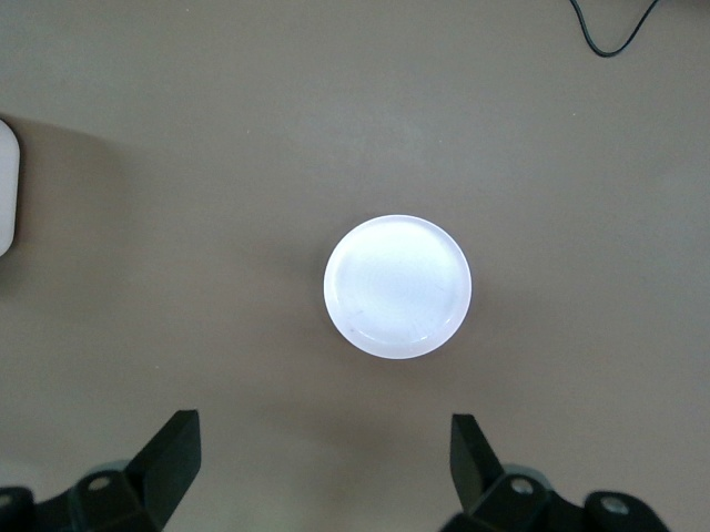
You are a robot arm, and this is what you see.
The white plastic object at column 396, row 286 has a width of 18.6 cm.
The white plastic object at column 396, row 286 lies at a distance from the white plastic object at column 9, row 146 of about 52.4 cm.
